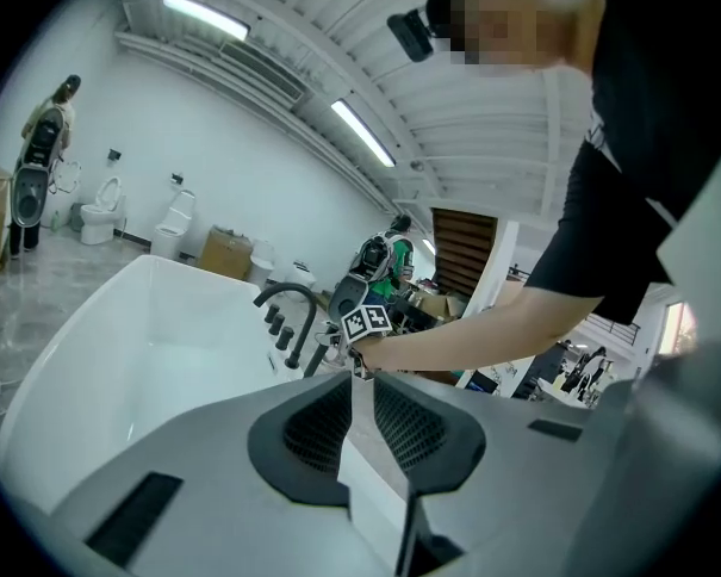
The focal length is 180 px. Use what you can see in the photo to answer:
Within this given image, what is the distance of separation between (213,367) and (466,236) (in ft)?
13.097

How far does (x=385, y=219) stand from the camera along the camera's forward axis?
14.449 ft

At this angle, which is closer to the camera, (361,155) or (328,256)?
(361,155)

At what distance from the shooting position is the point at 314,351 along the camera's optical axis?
1.821 metres

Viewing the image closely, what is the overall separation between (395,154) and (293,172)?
1.722 meters

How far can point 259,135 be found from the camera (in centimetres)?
204.6

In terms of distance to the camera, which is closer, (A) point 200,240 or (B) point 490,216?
(A) point 200,240

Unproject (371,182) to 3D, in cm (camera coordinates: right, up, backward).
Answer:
(21.6, 210.7, -326.1)

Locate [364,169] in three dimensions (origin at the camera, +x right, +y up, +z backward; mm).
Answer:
(77, 2474, -3325)

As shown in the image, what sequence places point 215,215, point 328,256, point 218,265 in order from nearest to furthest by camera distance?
point 218,265 < point 215,215 < point 328,256

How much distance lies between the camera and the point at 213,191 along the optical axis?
2008mm

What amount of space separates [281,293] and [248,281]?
674 mm

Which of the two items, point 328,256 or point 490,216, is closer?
point 490,216

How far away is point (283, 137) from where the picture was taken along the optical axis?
2.279 m

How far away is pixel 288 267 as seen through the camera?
328.1 cm

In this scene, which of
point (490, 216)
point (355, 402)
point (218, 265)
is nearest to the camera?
point (355, 402)

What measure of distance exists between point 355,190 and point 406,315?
2856 mm

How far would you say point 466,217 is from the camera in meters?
2.887

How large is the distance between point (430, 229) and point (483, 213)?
6.673 feet

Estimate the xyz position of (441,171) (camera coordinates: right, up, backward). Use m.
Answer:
(1.264, 1.826, -2.353)

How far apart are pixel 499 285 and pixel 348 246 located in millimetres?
3597

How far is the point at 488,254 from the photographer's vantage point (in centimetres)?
301.0

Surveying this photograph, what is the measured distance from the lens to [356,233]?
4009mm
